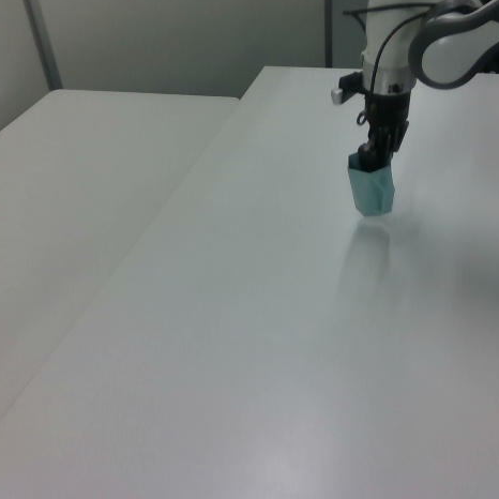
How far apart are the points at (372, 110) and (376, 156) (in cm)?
8.3
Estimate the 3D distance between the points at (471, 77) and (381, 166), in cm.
28.1
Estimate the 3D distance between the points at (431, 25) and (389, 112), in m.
0.188
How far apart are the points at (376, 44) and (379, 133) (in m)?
0.158
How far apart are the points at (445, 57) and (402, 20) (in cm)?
11.6
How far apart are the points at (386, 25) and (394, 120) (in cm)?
16.9
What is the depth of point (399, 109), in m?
1.091
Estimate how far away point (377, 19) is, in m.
0.999
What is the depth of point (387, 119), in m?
1.101
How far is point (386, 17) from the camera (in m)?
0.988
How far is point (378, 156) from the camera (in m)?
1.148
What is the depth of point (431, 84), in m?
0.950
